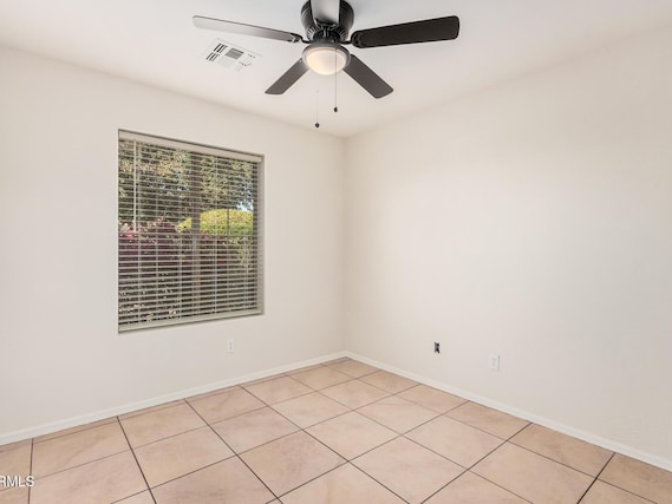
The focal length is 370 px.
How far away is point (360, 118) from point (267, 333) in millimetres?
2345

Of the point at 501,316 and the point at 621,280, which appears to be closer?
the point at 621,280

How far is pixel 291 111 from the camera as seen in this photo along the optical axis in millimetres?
3488

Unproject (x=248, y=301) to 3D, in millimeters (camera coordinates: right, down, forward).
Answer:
(-877, 496, 3679)

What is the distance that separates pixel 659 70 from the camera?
7.35 feet

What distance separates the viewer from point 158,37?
90.1 inches

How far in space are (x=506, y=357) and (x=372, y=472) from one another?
146 centimetres

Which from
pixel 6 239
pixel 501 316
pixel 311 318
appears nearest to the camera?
pixel 6 239

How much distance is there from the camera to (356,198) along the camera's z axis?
4.23 meters

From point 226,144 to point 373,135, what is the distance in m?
1.58

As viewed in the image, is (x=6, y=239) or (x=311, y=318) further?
(x=311, y=318)

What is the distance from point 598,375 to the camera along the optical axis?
97.4 inches

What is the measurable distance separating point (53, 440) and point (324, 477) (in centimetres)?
183

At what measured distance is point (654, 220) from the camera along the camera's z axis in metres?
2.26

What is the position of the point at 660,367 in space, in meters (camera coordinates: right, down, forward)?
(1.93, 0.69, 2.24)

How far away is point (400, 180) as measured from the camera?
147 inches

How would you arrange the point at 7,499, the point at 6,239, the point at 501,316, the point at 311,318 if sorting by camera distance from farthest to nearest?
the point at 311,318, the point at 501,316, the point at 6,239, the point at 7,499

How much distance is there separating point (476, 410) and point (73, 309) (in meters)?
3.13

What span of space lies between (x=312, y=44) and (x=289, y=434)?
2412 mm

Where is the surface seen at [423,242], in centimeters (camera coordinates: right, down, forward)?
(83, -9, 354)

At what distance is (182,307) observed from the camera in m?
3.20

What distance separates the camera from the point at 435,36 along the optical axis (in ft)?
6.04

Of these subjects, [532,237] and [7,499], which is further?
[532,237]
